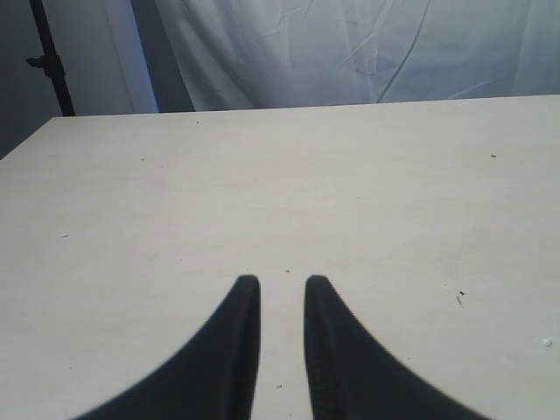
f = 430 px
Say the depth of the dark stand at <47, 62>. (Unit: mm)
Somewhere near 698 mm.

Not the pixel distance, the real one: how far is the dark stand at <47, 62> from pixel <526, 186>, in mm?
Somewhere around 701 mm.

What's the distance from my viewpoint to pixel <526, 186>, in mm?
Approximately 439 mm.

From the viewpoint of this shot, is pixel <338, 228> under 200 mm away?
no

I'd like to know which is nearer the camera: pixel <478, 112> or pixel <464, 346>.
It looks like pixel <464, 346> is nearer.

